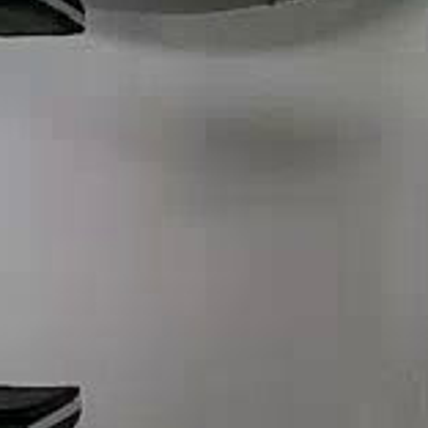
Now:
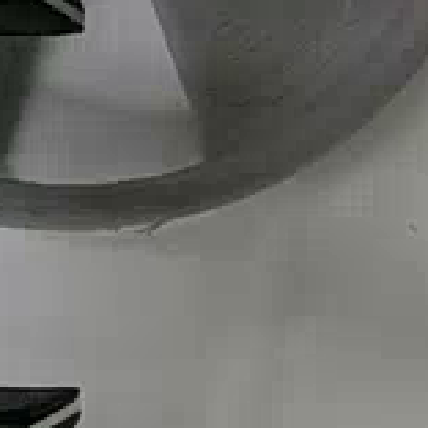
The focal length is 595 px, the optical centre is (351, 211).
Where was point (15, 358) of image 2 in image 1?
[190, 192]
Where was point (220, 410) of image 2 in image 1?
[412, 215]
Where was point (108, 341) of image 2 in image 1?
[281, 158]
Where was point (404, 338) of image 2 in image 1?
out of view
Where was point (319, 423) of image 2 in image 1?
out of view
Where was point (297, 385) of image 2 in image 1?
out of view
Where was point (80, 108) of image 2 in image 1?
out of view
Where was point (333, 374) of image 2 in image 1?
out of view
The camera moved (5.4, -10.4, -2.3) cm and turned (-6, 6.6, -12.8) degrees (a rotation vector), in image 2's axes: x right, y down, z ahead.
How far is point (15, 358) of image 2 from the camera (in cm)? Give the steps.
Same point in image 1: (190, 192)
Lens distortion: small
With the camera's turn undone = (190, 192) rotated by (6, -6.6, 12.8) degrees = (128, 83)
Parallax in y = 83 − 358 = -275 px
Pixels from centre = 83 − 211 = -128 px
Depth = (focal length × move down − pixels from centre × move ahead) / parallax = (595 × (-10.4) − (-128) × (-2.3)) / (-275) = (-6188 − 294.4) / (-275) = -6482.4 / (-275) = 23.6 cm
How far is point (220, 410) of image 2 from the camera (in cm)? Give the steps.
Same point in image 1: (412, 215)
Lens distortion: small
With the camera's turn undone = (412, 215) rotated by (6, -6.6, 12.8) degrees = (348, 159)
Parallax in y = 159 − 410 = -251 px
Pixels from centre = 159 − 211 = -52 px
Depth = (focal length × move down − pixels from centre × move ahead) / parallax = (595 × (-10.4) − (-52) × (-2.3)) / (-251) = (-6188 − 119.6) / (-251) = -6307.6 / (-251) = 25.1 cm
